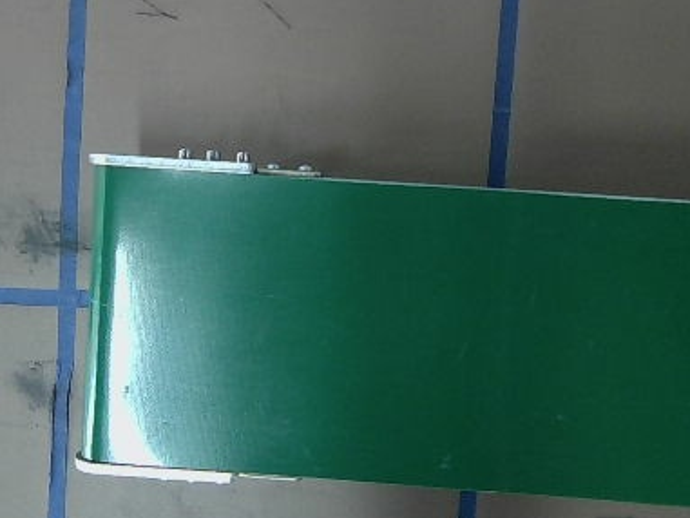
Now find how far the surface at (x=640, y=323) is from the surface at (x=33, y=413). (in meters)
About 0.34 m, straight-line.
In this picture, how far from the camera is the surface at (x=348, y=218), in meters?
Close to 0.41 m.
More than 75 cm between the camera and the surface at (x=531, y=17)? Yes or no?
no
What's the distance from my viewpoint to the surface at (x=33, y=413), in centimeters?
Depth: 48 cm.
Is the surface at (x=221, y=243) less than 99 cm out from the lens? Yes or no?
yes
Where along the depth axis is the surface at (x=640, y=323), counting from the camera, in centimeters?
Estimated at 42 cm.
